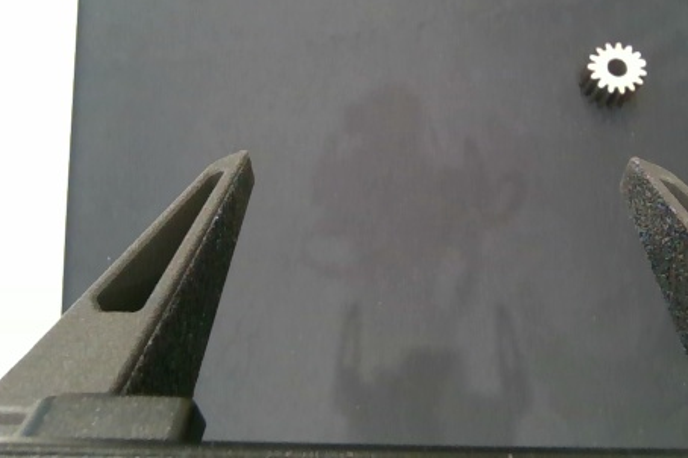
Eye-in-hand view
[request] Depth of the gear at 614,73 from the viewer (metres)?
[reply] 0.374
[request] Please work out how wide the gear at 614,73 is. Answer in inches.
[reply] 1.5
